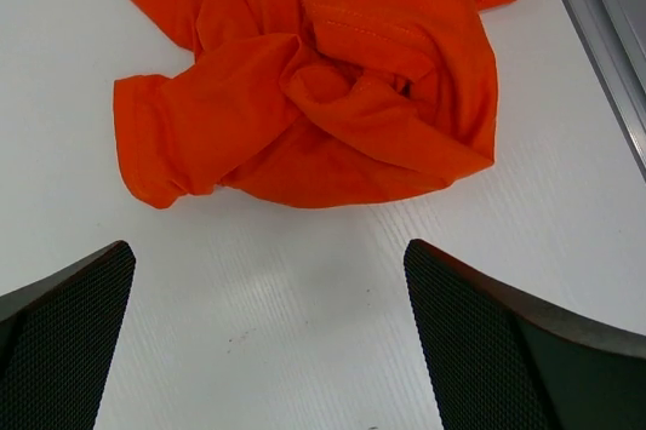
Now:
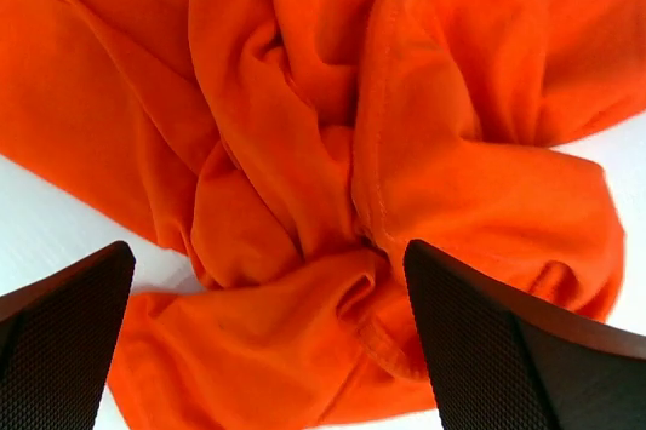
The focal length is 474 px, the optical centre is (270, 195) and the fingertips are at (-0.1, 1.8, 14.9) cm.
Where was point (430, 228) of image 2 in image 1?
out of view
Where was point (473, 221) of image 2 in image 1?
out of view
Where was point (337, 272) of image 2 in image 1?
[280, 37]
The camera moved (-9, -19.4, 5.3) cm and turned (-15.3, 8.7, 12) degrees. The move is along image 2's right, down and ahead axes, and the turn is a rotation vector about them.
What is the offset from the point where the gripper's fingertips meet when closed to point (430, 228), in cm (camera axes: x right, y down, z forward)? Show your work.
Match in image 1: out of view, so can't triangulate
Depth by eye ≈ 17.3 cm
Right of the camera = (x − centre x) × depth / focal length = (430 − 270) × 17.3 / 474 = 5.8 cm
Down from the camera = (y − centre y) × depth / focal length = (228 − 195) × 17.3 / 474 = 1.2 cm
Offset = (right, down, depth) − fingertips = (5.8, 1.2, 17.3) − (-0.1, 1.8, 14.9) = (5.9, -0.6, 2.4) cm
Between the fingers? no
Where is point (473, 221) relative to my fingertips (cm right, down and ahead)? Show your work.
Match in image 1: out of view, so can't triangulate
Depth by eye ≈ 16.9 cm
Right of the camera = (x − centre x) × depth / focal length = (473 − 270) × 16.9 / 474 = 7.2 cm
Down from the camera = (y − centre y) × depth / focal length = (221 − 195) × 16.9 / 474 = 0.9 cm
Offset = (right, down, depth) − fingertips = (7.2, 0.9, 16.9) − (-0.1, 1.8, 14.9) = (7.3, -0.9, 2.0) cm
Between the fingers? no
